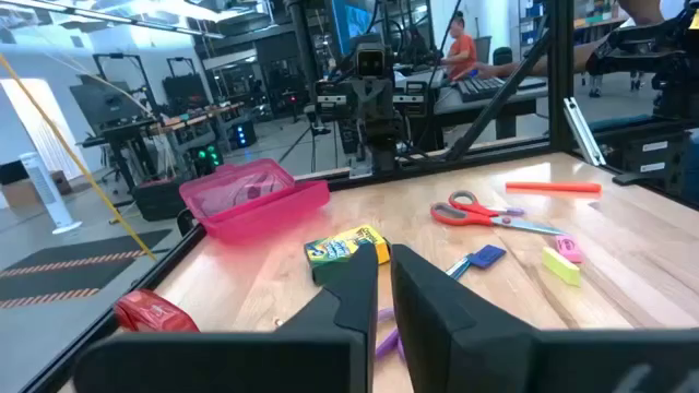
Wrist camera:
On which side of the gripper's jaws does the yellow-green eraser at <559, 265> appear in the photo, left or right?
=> right
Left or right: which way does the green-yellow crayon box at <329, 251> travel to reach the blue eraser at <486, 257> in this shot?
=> right
